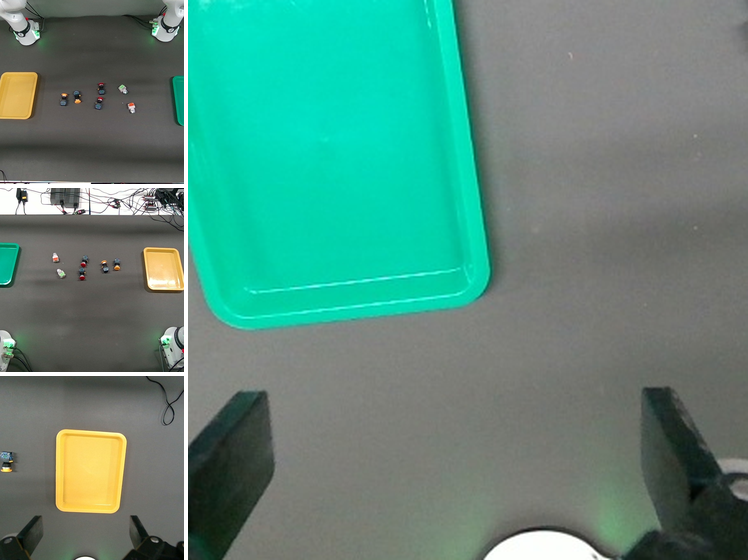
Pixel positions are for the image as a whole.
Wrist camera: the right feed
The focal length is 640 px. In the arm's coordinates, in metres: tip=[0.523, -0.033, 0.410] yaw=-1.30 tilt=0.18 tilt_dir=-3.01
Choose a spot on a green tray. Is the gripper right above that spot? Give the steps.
Green tray: at (305, 129)
Where the gripper would land: (497, 138)
Offset right in the image ≈ -0.169 m
Offset up in the image ≈ 0.014 m
Image right, in the arm's axes = (cos(yaw), sin(yaw)) = (cos(-1.30), sin(-1.30)) = (0.267, -0.964)
Image up, in the arm's axes = (-sin(yaw), cos(yaw)) = (0.964, 0.267)
Move = offset right · image right + offset up · image up = -0.169 · (0.267, -0.964) + 0.014 · (0.964, 0.267) = (-0.032, 0.167) m
New position = tip + move = (0.523, -0.033) + (-0.032, 0.167) = (0.491, 0.134) m
Length of the move = √((-0.032)² + 0.167²) = 0.170 m
Lined up (within 0.02 m)? 0.170 ≥ 0.02, so no
